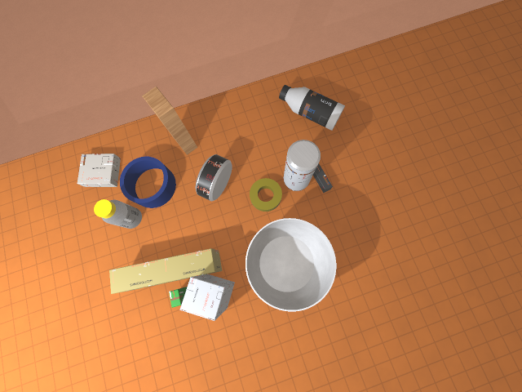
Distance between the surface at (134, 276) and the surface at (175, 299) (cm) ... 7.8
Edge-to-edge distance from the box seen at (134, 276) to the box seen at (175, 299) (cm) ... 1.4
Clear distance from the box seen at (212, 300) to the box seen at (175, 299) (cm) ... 1.7
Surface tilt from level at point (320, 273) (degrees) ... 76
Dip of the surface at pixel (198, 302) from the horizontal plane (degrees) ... 0
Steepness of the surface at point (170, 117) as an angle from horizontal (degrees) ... 90
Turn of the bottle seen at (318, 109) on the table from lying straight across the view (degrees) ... 29
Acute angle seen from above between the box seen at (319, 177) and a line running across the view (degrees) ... 63
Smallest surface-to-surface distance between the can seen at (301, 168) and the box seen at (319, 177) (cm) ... 0.7
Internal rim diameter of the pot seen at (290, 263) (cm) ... 13.5
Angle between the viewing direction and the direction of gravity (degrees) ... 14
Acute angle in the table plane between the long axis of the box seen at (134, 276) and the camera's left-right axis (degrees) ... 12
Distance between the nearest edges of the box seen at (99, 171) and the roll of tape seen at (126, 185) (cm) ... 3.0
